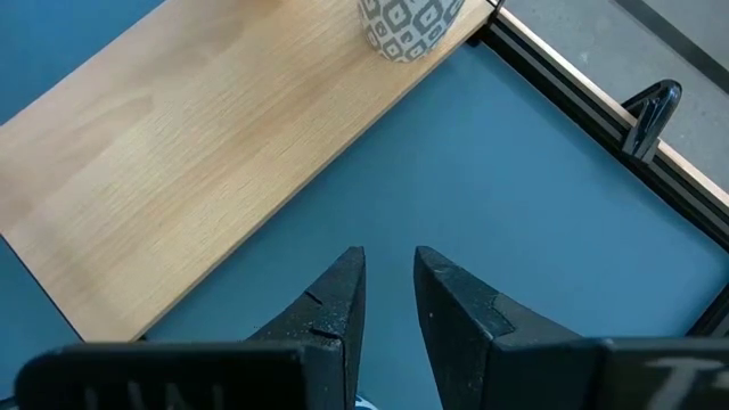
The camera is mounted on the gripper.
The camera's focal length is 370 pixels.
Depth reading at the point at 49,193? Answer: roughly 27.3 cm
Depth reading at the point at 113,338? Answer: roughly 25.8 cm
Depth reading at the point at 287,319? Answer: roughly 6.4 cm
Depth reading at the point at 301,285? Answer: roughly 31.0 cm
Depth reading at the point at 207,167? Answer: roughly 27.9 cm
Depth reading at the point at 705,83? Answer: roughly 125.5 cm
